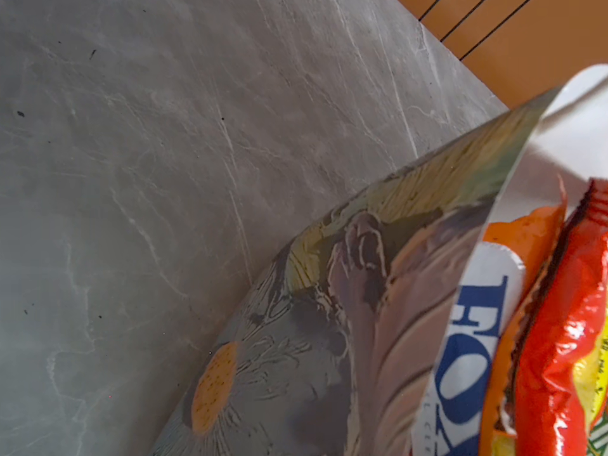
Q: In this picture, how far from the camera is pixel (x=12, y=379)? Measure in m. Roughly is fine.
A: About 0.26 m
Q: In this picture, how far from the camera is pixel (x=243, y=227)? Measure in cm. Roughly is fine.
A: About 34 cm
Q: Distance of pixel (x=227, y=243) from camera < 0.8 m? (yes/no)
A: Yes
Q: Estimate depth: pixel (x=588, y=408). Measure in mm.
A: About 113 mm
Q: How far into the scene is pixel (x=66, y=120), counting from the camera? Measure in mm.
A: About 316 mm
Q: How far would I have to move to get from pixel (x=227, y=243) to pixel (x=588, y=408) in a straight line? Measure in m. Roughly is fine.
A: About 0.26 m
